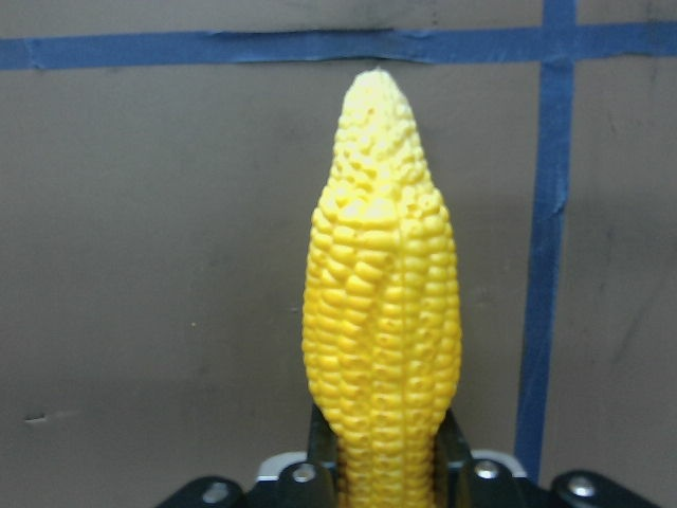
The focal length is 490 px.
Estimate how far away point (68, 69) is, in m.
0.167
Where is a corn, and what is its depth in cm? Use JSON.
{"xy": [382, 322], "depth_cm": 12.2}
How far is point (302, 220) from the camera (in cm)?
17.1
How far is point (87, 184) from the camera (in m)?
0.175
